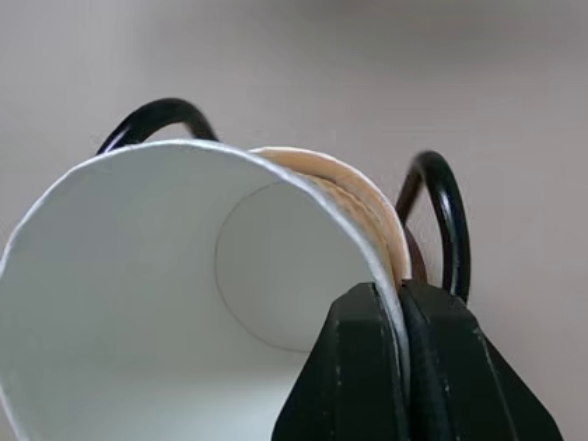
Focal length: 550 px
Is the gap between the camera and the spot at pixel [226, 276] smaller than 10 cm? nope
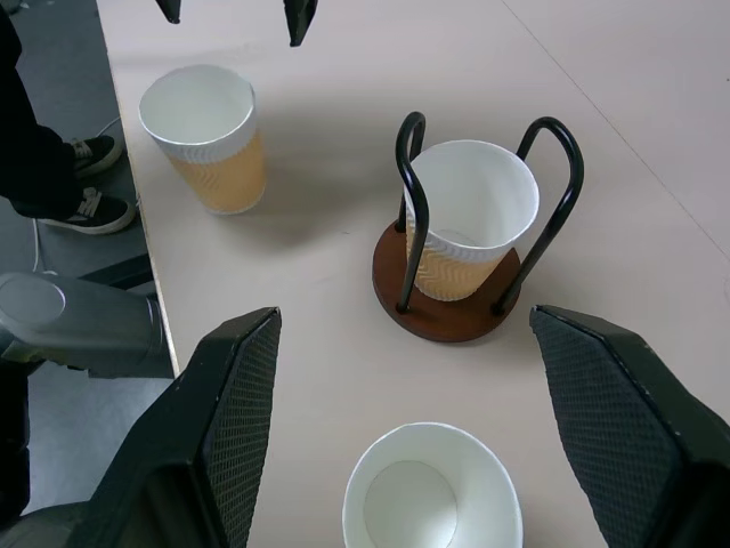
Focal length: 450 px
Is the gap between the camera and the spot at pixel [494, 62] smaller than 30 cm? nope
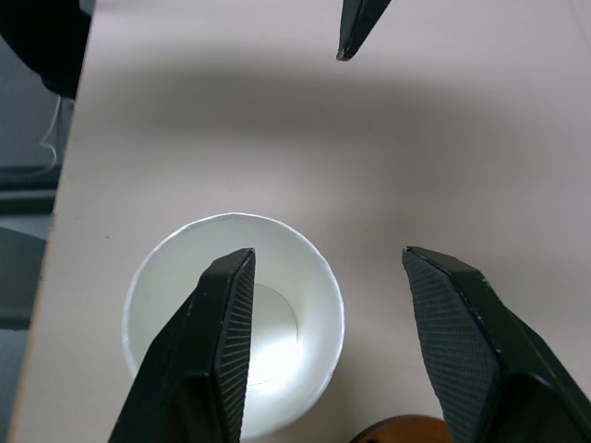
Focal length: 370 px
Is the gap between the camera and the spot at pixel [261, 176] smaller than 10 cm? nope
